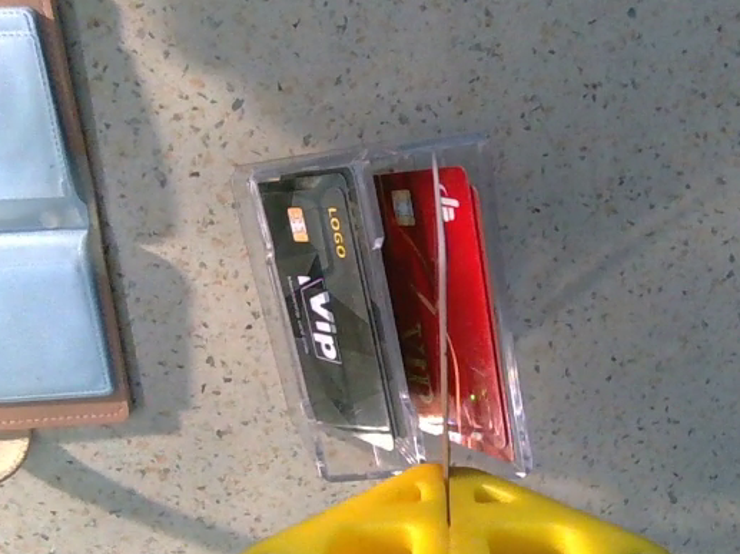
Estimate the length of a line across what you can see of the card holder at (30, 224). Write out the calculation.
True span ≈ 14.9 cm
Opposite edges: (57, 13), (57, 427)
Span in pixels = 427 - 13 = 414 px
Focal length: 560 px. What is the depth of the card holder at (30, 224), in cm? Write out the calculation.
Depth = focal length * true span / span in pixels = 560 * 14.9 / 414 = 20.2 cm
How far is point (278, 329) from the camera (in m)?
0.218
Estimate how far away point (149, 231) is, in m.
0.204
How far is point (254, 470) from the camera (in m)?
0.232
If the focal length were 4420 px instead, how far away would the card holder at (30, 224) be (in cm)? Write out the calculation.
Depth = focal length * true span / span in pixels = 4420 * 14.9 / 414 = 159.1 cm
